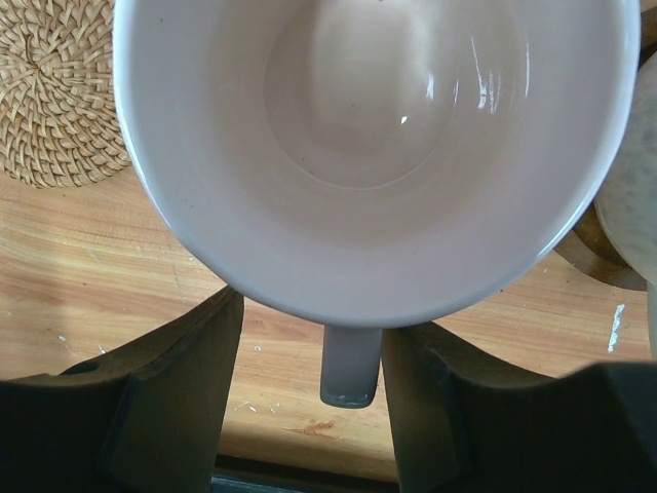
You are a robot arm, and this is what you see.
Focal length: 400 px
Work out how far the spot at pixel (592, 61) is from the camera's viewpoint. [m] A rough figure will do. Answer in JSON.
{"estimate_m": 0.07}
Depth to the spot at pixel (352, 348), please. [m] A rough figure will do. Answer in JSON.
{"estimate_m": 0.10}
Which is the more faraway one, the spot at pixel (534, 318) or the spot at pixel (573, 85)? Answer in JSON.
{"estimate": "spot at pixel (534, 318)"}
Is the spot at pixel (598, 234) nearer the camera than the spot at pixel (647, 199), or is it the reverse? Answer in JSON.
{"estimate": "spot at pixel (647, 199)"}
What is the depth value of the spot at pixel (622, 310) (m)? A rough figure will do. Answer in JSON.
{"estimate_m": 0.18}
